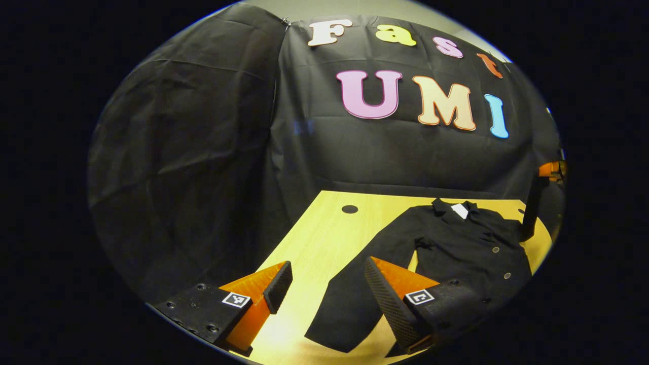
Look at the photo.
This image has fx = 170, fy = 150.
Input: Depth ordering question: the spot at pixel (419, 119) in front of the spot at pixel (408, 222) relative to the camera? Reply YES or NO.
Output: NO
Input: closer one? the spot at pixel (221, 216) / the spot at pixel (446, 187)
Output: the spot at pixel (221, 216)
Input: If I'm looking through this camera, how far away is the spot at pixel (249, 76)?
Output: 48.1 cm
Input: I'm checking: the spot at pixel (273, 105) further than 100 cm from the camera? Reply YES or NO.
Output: NO
